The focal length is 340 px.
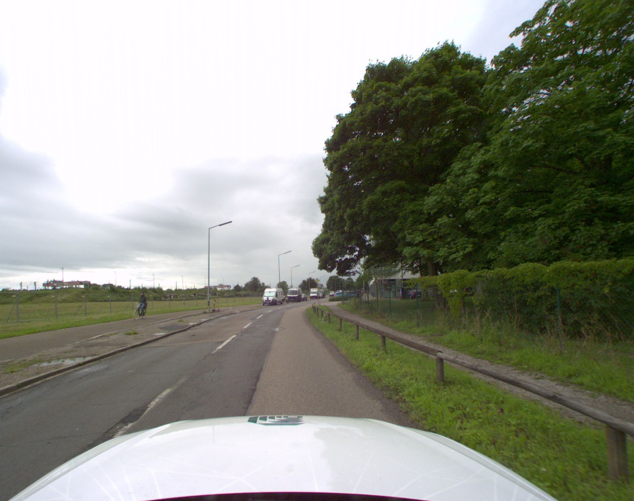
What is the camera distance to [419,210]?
53.8 ft

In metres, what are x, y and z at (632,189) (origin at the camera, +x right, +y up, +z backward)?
(8.14, 1.51, -10.28)

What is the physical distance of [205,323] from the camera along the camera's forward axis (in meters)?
20.5

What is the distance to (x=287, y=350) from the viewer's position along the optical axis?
8.41m

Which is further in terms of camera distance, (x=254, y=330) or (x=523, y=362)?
(x=254, y=330)

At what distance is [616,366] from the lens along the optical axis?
18.0ft

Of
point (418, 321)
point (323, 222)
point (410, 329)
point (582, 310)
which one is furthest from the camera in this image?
point (323, 222)

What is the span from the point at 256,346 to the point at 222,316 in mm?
17410

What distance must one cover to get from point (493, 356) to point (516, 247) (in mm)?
4800

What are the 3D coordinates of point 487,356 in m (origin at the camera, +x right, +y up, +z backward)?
(3.44, -2.16, -7.22)

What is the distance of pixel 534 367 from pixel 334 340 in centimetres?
502

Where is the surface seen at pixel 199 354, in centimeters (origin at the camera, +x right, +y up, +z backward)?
(-303, -263, -814)

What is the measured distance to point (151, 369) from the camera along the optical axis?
21.4 feet

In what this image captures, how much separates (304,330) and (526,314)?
730 centimetres

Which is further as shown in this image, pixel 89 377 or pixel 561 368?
pixel 89 377

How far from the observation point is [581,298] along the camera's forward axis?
9381 mm

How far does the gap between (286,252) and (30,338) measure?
158 ft

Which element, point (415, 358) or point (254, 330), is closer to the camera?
point (415, 358)

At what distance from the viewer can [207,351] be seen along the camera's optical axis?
8588mm

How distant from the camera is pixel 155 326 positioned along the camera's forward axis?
17.7 metres

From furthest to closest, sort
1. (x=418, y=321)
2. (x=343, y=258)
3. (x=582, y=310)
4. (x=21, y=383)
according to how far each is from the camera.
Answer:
(x=343, y=258)
(x=418, y=321)
(x=582, y=310)
(x=21, y=383)

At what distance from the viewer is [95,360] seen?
26.6 feet

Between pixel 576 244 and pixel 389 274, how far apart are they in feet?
136
